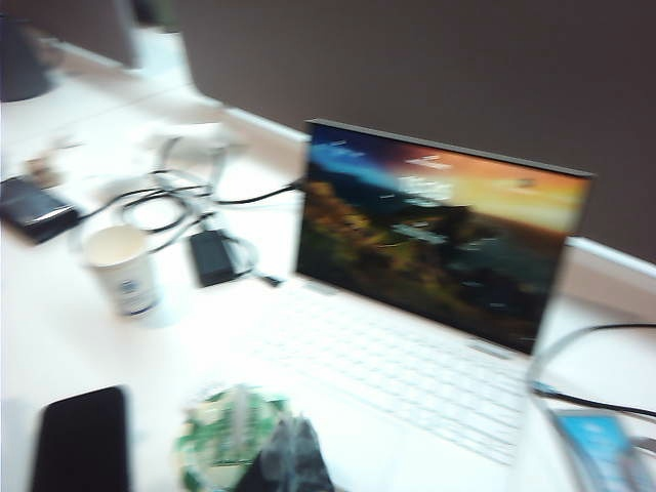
[request] Moving a pointer leftward across the image, is the white laptop reached after the black phone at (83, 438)?
[reply] no
[request] If the black phone were nudged toward the picture's centre line, which way would it travel, left or right?
[reply] right
[request] If y increases upward from the bottom of the image, is the y of the white laptop minus the y of the black phone negative or positive?
[reply] positive
[request] Cropping slivers off the image's upper edge, which object is lost sooner, the black phone or the white laptop?
[reply] the white laptop
[request] If the white laptop were removed, would the number of items to the left of the gripper, from the camera's view, go down?
[reply] no
